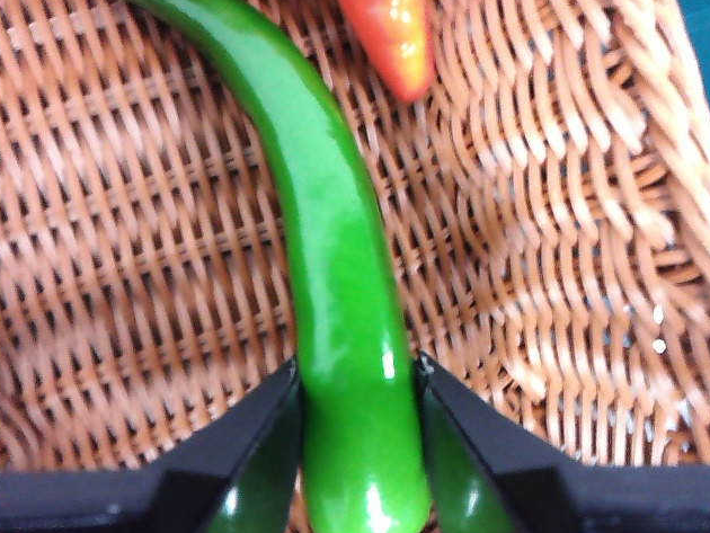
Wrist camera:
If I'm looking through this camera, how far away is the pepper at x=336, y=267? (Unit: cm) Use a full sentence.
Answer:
The camera is separated from the pepper at x=336, y=267 by 11.1 cm.
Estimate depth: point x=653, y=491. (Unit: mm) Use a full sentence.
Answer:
From the viewpoint of this photo, point x=653, y=491 is 61 mm away.
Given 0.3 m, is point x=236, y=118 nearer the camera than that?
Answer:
Yes.
